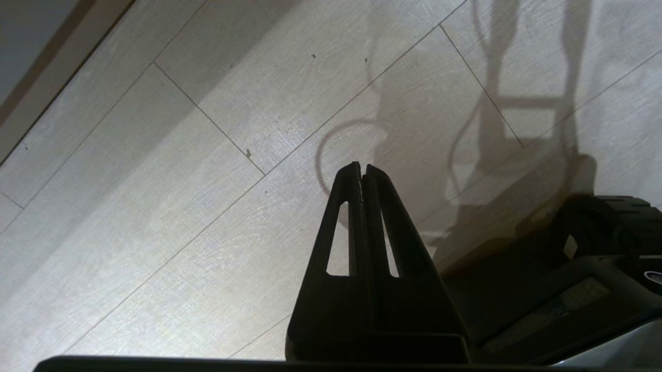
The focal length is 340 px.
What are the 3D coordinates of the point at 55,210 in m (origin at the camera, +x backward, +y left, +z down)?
(-0.487, 0.406, 0.032)

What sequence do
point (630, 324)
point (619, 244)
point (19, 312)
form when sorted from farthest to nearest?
1. point (19, 312)
2. point (619, 244)
3. point (630, 324)

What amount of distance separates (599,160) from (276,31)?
0.454 m

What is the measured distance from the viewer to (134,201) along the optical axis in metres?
0.480

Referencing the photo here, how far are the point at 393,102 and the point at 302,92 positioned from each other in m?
0.116

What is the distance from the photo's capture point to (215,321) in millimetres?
558

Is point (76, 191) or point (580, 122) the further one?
point (76, 191)

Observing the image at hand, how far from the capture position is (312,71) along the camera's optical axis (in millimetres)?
411

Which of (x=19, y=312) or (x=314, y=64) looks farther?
(x=19, y=312)

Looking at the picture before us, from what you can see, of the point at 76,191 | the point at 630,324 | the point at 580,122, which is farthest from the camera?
the point at 76,191

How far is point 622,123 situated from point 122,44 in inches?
25.00

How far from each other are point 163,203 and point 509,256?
516 mm

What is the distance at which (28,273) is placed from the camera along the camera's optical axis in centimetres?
52.9

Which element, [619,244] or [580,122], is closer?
[619,244]

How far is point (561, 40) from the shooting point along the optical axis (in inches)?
15.54

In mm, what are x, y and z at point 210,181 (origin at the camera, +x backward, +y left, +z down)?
(-467, 169, -10)

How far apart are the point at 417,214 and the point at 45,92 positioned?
19.50 inches

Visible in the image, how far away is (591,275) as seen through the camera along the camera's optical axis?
0.951 ft

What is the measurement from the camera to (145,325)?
56.5 centimetres

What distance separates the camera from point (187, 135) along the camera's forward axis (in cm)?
44.3

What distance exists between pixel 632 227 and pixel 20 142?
29.61 inches

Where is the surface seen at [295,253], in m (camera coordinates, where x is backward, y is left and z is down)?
(-0.508, 0.056, 0.099)

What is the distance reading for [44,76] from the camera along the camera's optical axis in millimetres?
365
